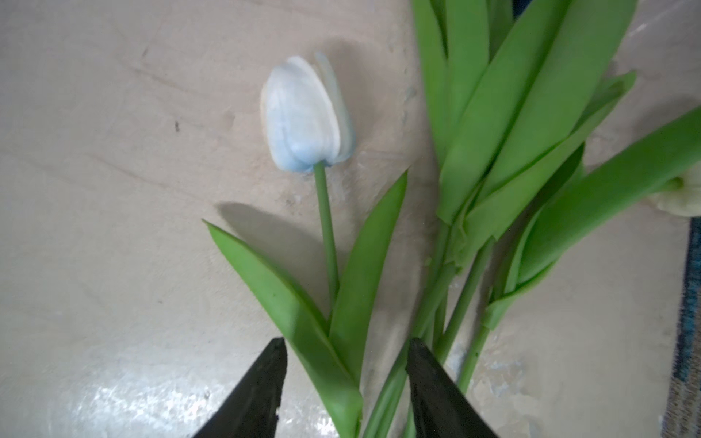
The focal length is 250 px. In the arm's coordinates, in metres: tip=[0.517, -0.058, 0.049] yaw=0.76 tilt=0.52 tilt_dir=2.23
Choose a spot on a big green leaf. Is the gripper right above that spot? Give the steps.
Big green leaf: pixel (286, 306)
Spot straight below the gripper: (342, 348)
Offset right in the image ≈ -0.024 m
Offset up in the image ≈ 0.016 m
Image right, in the arm's axes = (cos(yaw), sin(yaw)) = (cos(0.76), sin(0.76)) = (0.725, 0.689)
Image up, in the arm's axes = (-sin(yaw), cos(yaw)) = (-0.689, 0.725)
Move = offset right × image right + offset up × image up = -0.024 × (0.725, 0.689) + 0.016 × (-0.689, 0.725) = (-0.028, -0.005) m
Target = tip + move = (0.517, -0.058) + (-0.028, -0.005) = (0.489, -0.063) m
Distance to move = √((-0.028)² + (-0.005)²) = 0.028 m
Lined up (within 0.02 m)? 0.028 ≥ 0.02, so no
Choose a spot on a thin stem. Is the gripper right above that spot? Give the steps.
Thin stem: pixel (320, 169)
Spot straight below the gripper: (342, 348)
Offset right in the image ≈ -0.010 m
Offset up in the image ≈ 0.069 m
Image right, in the arm's axes = (cos(yaw), sin(yaw)) = (cos(0.76), sin(0.76)) = (0.725, 0.689)
Image up, in the arm's axes = (-sin(yaw), cos(yaw)) = (-0.689, 0.725)
Move = offset right × image right + offset up × image up = -0.010 × (0.725, 0.689) + 0.069 × (-0.689, 0.725) = (-0.055, 0.043) m
Target = tip + move = (0.517, -0.058) + (-0.055, 0.043) = (0.462, -0.015) m
Distance to move = √((-0.055)² + 0.043²) = 0.070 m
Lined up (within 0.02 m)? 0.070 ≥ 0.02, so no
